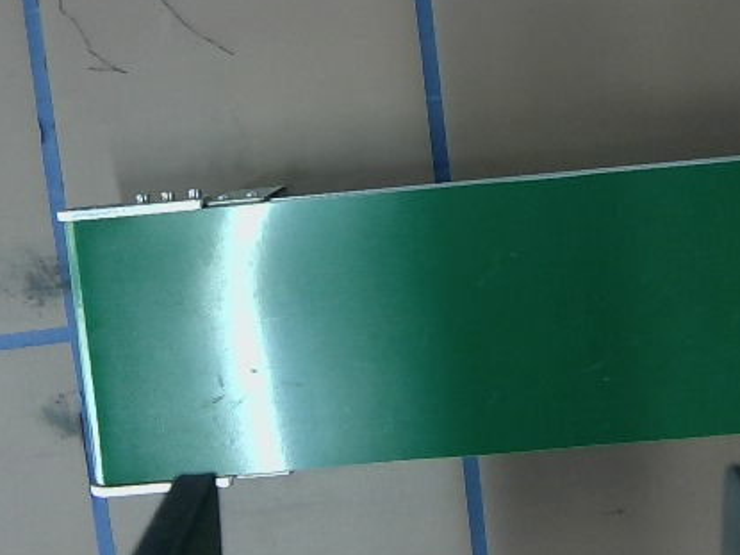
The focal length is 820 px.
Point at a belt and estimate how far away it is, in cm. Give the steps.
Pixel: (541, 314)
Edges: (514, 179), (540, 449)
Span in pixels = sqrt((540 - 514)^2 + (449 - 179)^2) = 271 px
Physical span: about 14.9 cm
Distance = focal length * physical span / span in pixels = 820 * 14.9 / 271 = 45.1 cm
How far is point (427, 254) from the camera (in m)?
0.45
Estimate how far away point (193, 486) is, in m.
0.14
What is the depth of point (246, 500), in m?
0.53
